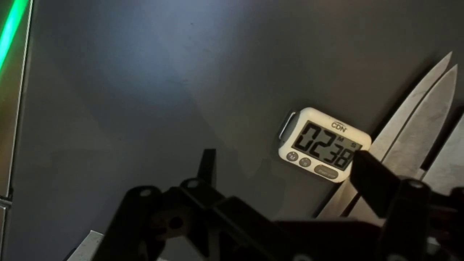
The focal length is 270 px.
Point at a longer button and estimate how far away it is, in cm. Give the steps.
Position in the image: (326, 172)
Endpoints: (315, 167), (337, 176)
Span in the image = √((337 − 315)² + (176 − 167)²) = 24 px
Real span ≈ 2.6 cm
Distance = focal length × real span ÷ span in the image = 270 × 2.6 ÷ 24 = 29.2 cm
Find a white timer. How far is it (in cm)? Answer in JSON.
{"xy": [323, 144], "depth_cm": 27.0}
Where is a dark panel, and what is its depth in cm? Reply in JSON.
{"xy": [163, 91], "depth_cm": 29.3}
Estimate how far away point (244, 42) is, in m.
0.268
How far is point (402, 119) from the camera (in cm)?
27.1
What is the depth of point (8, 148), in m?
0.346
